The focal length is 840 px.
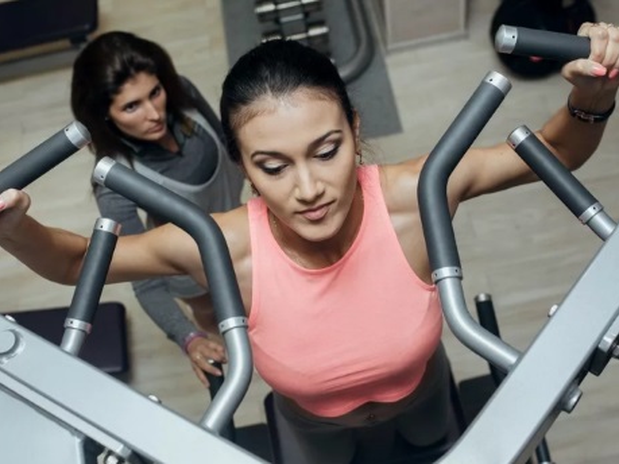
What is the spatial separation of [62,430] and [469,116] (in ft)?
1.77

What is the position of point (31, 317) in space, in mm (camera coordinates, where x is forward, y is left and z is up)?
(2362, 778, -240)

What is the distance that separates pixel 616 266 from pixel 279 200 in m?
0.41

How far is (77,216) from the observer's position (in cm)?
277

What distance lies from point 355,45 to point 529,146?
208 cm

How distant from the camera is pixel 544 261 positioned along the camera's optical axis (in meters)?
2.48

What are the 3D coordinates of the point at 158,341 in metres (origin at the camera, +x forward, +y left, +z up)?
(2.51, 0.45, -0.33)

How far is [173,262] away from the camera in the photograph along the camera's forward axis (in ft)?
4.35

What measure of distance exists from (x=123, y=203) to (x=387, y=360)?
0.72 m

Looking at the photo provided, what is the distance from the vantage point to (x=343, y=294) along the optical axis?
4.14 ft

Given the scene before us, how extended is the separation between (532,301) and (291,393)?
1237 mm

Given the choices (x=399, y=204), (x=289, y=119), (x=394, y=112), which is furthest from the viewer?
(x=394, y=112)

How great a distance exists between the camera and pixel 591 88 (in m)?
1.06

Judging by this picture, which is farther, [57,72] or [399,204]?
[57,72]

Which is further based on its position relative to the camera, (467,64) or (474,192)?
(467,64)

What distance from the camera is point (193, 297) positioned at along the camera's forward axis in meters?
2.09

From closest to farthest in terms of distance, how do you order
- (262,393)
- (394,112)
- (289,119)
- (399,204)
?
(289,119)
(399,204)
(262,393)
(394,112)

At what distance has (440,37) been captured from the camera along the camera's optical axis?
2.93 meters

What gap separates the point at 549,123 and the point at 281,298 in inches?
18.2

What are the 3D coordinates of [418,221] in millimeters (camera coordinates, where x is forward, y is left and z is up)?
(1277, -165, 15)

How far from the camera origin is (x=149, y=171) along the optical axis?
1.78m

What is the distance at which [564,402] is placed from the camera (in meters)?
0.78

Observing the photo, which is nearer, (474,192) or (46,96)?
(474,192)
